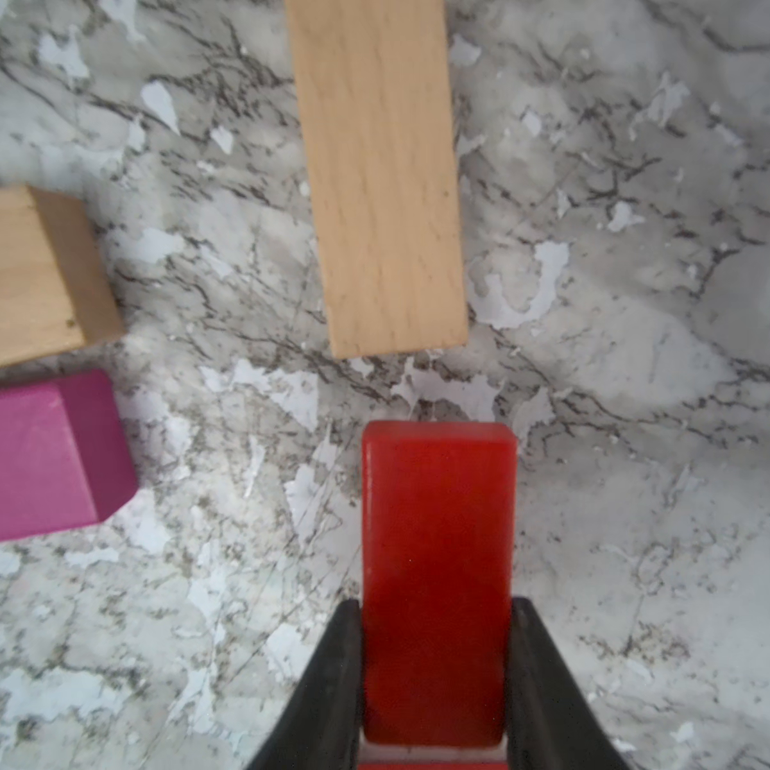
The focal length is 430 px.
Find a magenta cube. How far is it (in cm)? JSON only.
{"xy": [24, 453], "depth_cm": 8.8}
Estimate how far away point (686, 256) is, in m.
0.107
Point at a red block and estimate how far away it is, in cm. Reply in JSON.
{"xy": [439, 469], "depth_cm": 7.7}
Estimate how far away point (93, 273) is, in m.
0.091
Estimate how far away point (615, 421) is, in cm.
11.3
